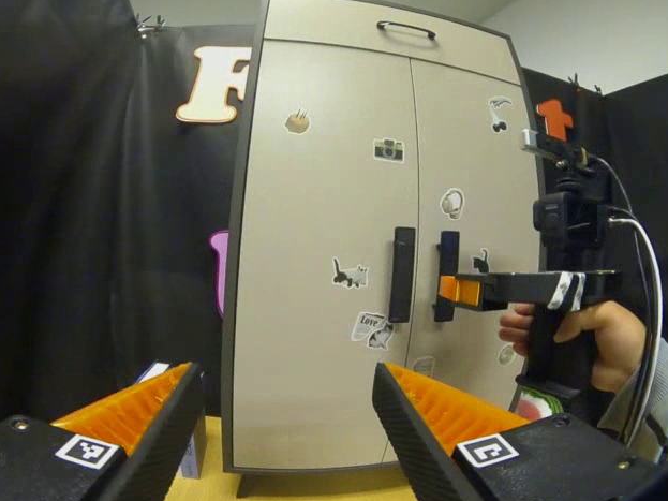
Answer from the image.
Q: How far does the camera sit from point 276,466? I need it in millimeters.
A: 449
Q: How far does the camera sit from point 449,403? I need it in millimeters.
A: 113
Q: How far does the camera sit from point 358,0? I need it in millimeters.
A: 495
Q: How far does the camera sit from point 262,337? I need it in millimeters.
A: 443
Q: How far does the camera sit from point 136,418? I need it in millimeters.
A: 92
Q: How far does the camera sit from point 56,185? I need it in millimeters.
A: 528
